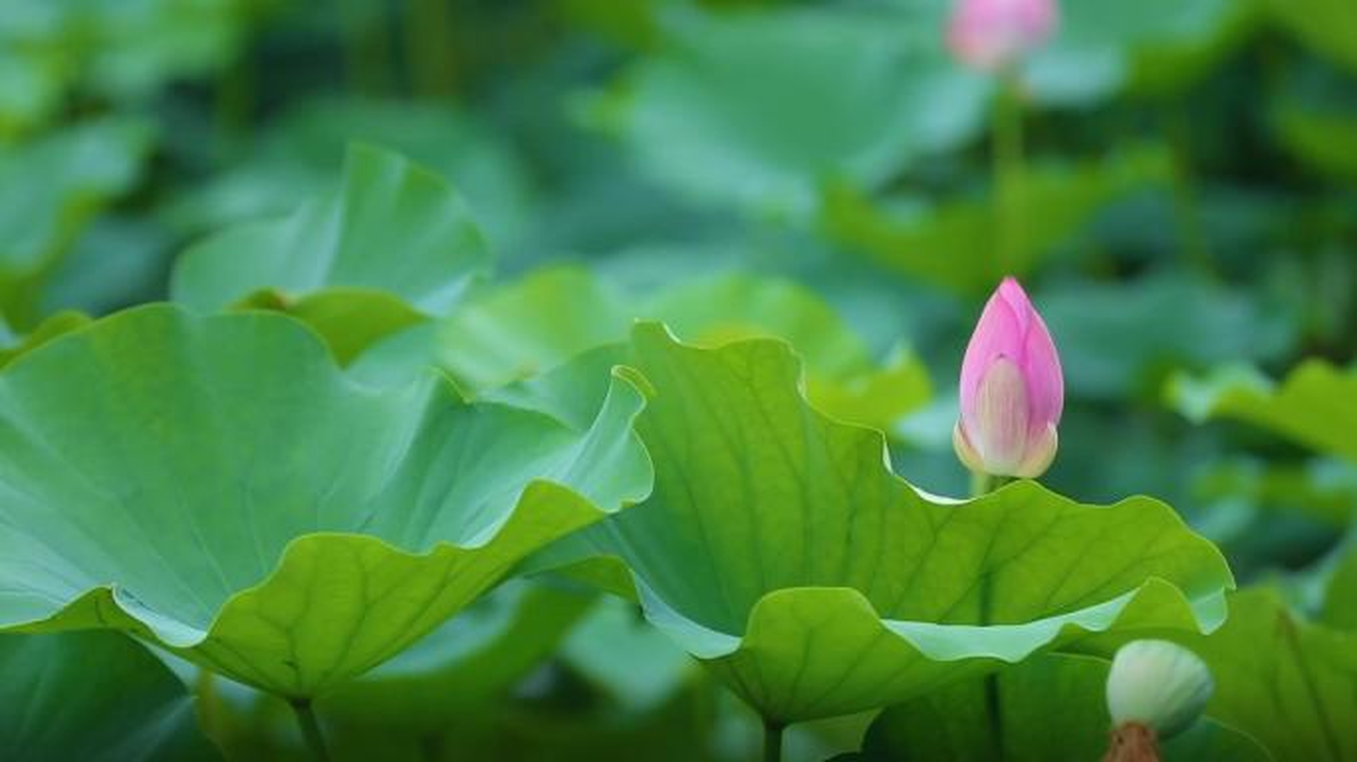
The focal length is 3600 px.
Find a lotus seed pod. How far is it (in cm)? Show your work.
Position in the image: (1157, 687)
Edge pixels: (1108, 683), (1211, 689)
Size in the image = sqrt((1211 - 1108)^2 + (689 - 683)^2) = 103 px
True size ≈ 5.4 cm
Depth = focal length * true size / size in the image = 3600 * 5.4 / 103 = 188.7 cm
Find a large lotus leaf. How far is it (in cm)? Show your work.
Position in the image: (865, 550)
Edge pixels: (574, 538), (1217, 622)
Size in the image = sqrt((1217 - 574)^2 + (622 - 538)^2) = 648 px
True size ≈ 37.4 cm
Depth = focal length * true size / size in the image = 3600 * 37.4 / 648 = 207.8 cm
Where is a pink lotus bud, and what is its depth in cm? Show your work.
Position in the image: (1008, 389)
Edge pixels: (1006, 475), (1014, 280)
Size in the image = sqrt((1014 - 1006)^2 + (475 - 280)^2) = 195 px
True size ≈ 10.9 cm
Depth = focal length * true size / size in the image = 3600 * 10.9 / 195 = 201.2 cm
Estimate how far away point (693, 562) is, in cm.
211.6
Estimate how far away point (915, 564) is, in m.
2.082
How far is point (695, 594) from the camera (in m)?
2.109
